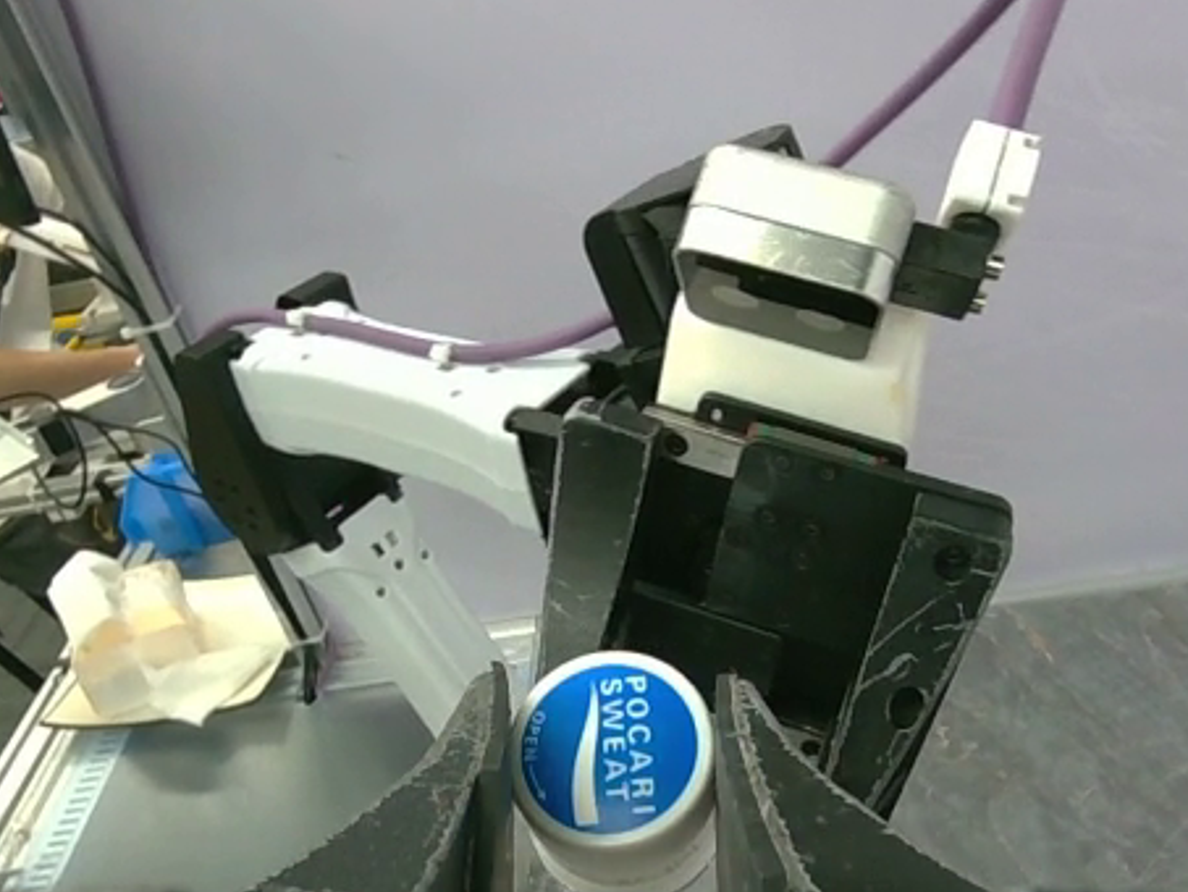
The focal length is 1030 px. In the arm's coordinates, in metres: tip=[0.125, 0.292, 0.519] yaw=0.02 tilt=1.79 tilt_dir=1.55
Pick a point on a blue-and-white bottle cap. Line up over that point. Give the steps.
Blue-and-white bottle cap: at (609, 749)
Going straight down, the gripper lands at: (624, 704)
Gap right in the picture ≈ -0.001 m
Gap up in the picture ≈ -0.016 m
Picture right, in the arm's axes = (cos(yaw), sin(yaw)) = (cos(0.02), sin(0.02)) = (1.000, 0.020)
Picture up, in the arm's axes = (-sin(yaw), cos(yaw)) = (-0.020, 1.000)
Move = gap right · picture right + gap up · picture up = -0.001 · (1.000, 0.020) + (-0.016) · (-0.020, 1.000) = (-0.001, -0.016) m
Target = tip + move = (0.125, 0.292) + (-0.001, -0.016) = (0.124, 0.276) m
Distance to move = √((-0.001)² + (-0.016)²) = 0.016 m
Lined up to begin with (within 0.02 m)? 0.016 < 0.02, so yes
